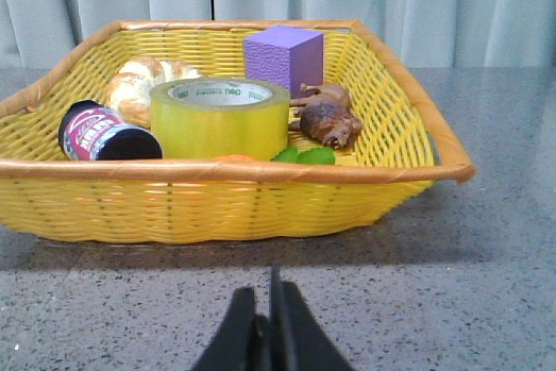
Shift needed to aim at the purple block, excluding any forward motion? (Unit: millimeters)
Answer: right by 19, then up by 8
